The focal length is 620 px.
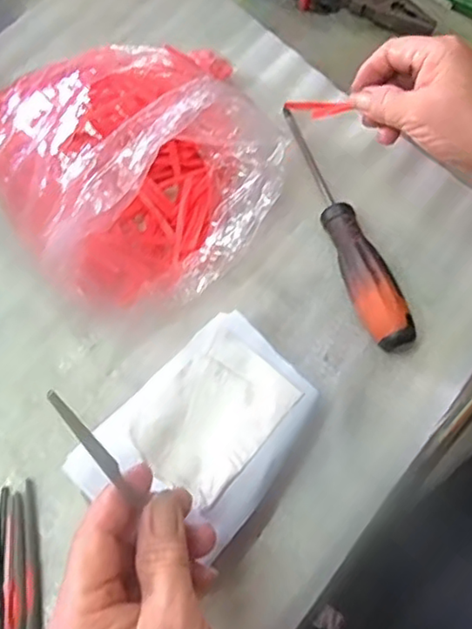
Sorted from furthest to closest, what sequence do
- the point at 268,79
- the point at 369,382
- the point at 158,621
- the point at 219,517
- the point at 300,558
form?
the point at 268,79 → the point at 369,382 → the point at 300,558 → the point at 219,517 → the point at 158,621

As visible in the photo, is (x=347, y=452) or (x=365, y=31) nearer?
(x=347, y=452)

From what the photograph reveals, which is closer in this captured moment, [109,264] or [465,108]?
[465,108]

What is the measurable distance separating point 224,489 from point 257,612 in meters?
0.075

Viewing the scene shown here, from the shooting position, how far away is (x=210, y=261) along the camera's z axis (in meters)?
0.402

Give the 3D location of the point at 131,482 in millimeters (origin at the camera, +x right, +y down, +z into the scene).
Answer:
(-47, 74, 278)

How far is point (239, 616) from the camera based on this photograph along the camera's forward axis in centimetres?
35.5

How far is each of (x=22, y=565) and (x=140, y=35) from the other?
42.2cm

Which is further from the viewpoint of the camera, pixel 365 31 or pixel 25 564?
pixel 365 31

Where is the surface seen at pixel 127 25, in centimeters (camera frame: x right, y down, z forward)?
(-9.5, -25.4, 52.0)

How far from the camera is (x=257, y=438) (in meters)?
0.347

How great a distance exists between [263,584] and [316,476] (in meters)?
0.067

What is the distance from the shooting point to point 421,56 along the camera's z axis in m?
0.360

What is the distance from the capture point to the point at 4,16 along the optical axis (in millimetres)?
542

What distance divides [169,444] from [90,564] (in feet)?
0.328

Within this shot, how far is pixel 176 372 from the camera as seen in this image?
360mm

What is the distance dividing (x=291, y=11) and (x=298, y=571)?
44.8 cm

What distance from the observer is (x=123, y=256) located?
15.92 inches

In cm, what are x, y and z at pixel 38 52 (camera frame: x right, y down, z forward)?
(-17.1, -22.7, 51.1)

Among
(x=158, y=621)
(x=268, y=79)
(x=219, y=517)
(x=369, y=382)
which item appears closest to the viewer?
(x=158, y=621)

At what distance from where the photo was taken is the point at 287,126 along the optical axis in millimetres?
470

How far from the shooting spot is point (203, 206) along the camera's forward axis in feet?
1.380

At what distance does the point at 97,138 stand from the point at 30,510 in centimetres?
22.4
